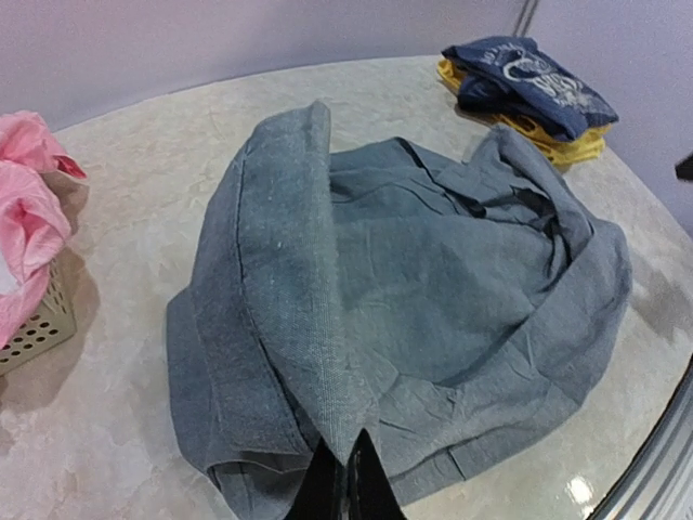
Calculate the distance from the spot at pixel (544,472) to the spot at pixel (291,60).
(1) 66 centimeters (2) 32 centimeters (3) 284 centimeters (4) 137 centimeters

(1) 66 centimeters

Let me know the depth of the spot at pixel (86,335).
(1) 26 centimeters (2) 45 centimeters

(1) 26 centimeters

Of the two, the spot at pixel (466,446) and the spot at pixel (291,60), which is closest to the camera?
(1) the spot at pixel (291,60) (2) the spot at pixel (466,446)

(2) the spot at pixel (466,446)

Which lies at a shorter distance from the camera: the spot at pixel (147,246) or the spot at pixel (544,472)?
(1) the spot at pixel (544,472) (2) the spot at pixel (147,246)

(1) the spot at pixel (544,472)

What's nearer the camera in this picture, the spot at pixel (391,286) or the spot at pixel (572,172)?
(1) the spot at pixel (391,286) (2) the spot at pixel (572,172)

(1) the spot at pixel (391,286)

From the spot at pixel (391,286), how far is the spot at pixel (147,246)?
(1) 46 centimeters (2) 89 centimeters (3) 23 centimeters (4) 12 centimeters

(3) 23 centimeters

